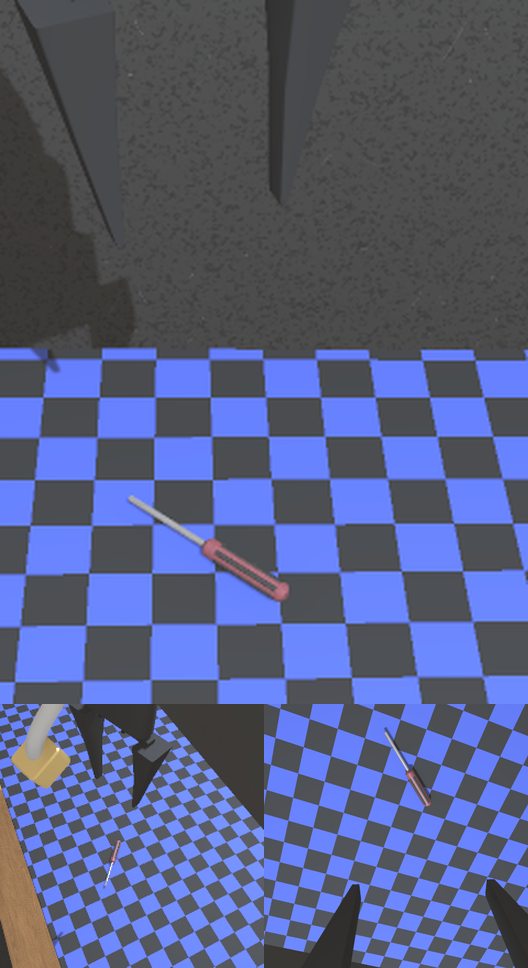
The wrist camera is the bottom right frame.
**Give the depth of point [449, 773] relative to the camera.
1: 22.4 cm 2: 38.3 cm 3: 13.1 cm 4: 7.6 cm**
2

**Is point [411, 872] nearer the camera than the screwdriver @ [412, 778], or is it the reverse?
1: the screwdriver @ [412, 778] 2: point [411, 872]**
1

**Which one is closer up, point [363, 830] or point [495, 952]?
1: point [363, 830] 2: point [495, 952]**
1

**What's the depth of point [443, 949] in this frame?
1: 51.6 cm 2: 84.4 cm 3: 138.1 cm**
1

**What's the as-the-crow-flies distance from point [495, 952] to the screwdriver @ [412, 778]?
1: 36.0 cm 2: 25.1 cm**
1

**Point [317, 762] nearer to the lens than point [437, 959]?
1: No 2: Yes**
2

